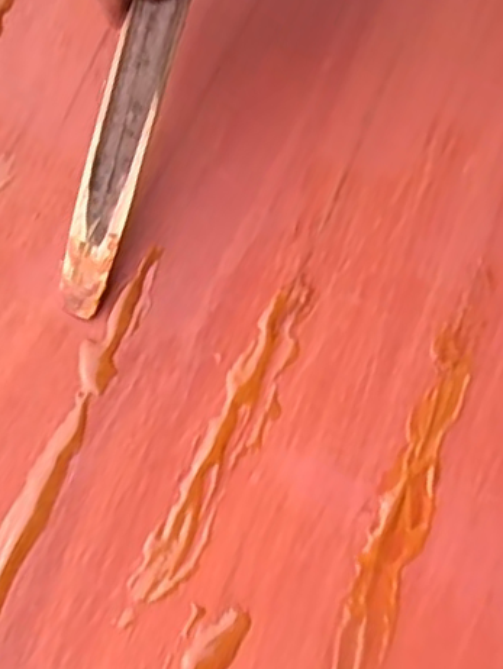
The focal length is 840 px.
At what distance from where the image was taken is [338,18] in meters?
0.368

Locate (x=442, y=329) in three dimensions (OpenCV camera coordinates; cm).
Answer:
(7.7, -0.2, 34.3)

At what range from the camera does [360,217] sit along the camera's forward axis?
13.85 inches

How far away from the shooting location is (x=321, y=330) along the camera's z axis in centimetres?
33.9

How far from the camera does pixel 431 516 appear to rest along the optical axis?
326 millimetres

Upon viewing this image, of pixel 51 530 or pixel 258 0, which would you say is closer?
pixel 51 530

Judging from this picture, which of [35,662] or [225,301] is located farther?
[225,301]

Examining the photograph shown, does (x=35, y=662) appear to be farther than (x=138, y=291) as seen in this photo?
No

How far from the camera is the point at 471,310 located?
34.5 cm

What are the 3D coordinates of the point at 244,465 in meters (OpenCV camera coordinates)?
(-0.003, 0.051, 0.326)

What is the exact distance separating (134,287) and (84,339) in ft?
0.096

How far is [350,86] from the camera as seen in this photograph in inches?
14.26

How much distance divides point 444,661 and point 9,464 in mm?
180

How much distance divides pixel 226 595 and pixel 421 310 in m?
0.137

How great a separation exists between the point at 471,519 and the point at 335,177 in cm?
14.9

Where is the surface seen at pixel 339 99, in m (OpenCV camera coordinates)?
(0.037, -0.101, 0.361)

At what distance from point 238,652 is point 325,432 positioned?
8.9 centimetres

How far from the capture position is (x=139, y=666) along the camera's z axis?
0.308 metres

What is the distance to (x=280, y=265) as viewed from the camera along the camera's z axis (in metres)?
0.345

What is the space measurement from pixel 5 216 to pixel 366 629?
21.7 centimetres
